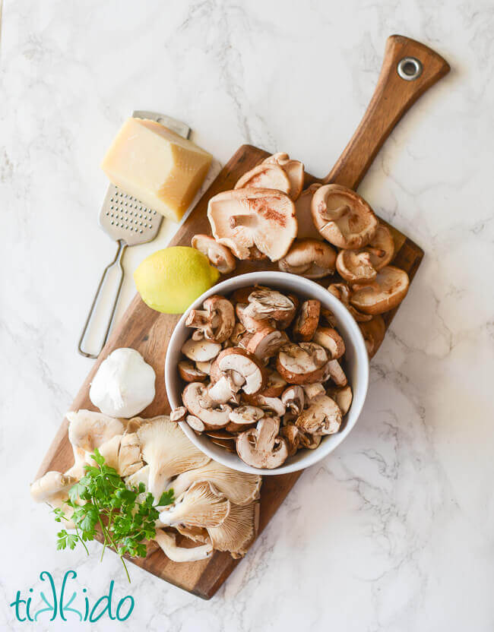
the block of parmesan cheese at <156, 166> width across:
9 centimetres
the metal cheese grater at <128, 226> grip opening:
6 centimetres
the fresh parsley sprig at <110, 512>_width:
8 centimetres
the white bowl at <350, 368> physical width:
17 centimetres
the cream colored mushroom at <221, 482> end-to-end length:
7 centimetres
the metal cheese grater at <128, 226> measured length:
24 centimetres
